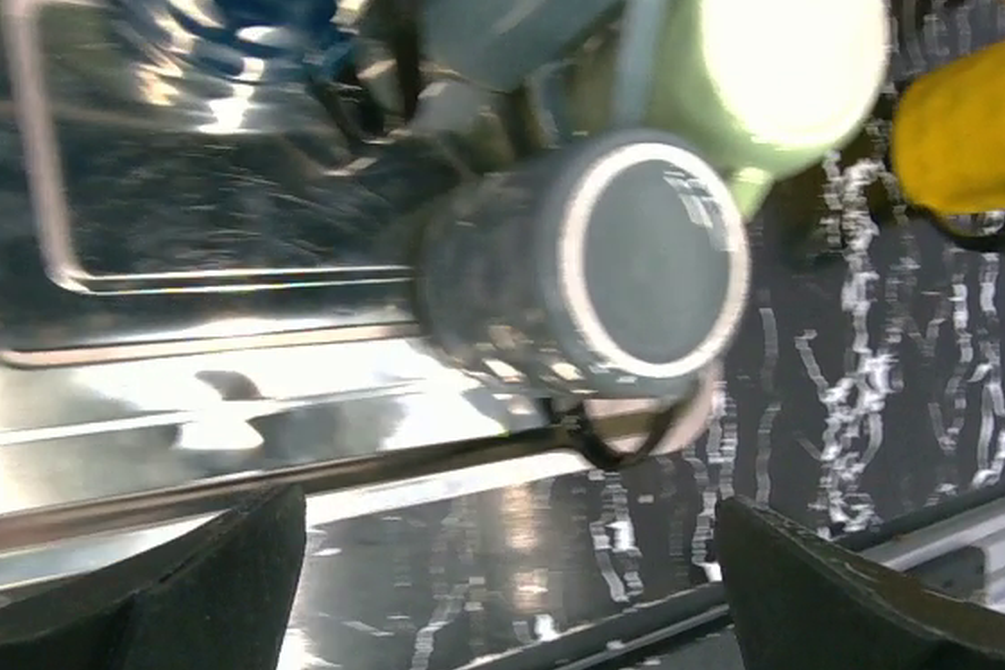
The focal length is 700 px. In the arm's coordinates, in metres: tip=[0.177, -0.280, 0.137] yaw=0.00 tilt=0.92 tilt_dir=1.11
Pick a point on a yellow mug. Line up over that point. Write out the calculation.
Yellow mug: at (991, 133)
Going straight down, the gripper lands at: (342, 450)
Gap right in the image ≈ 0.314 m
Gap up in the image ≈ 0.155 m
Image right, in the arm's axes = (cos(yaw), sin(yaw)) = (cos(0.00), sin(0.00)) = (1.000, 0.000)
Image up, in the arm's axes = (-sin(yaw), cos(yaw)) = (0.000, 1.000)
Move = gap right × image right + gap up × image up = 0.314 × (1.000, 0.000) + 0.155 × (0.000, 1.000) = (0.314, 0.155) m
New position = tip + move = (0.177, -0.280) + (0.314, 0.155) = (0.491, -0.125) m
Distance to move = √(0.314² + 0.155²) = 0.350 m
Lined up before the move (within 0.02 m)? 0.350 ≥ 0.02, so no
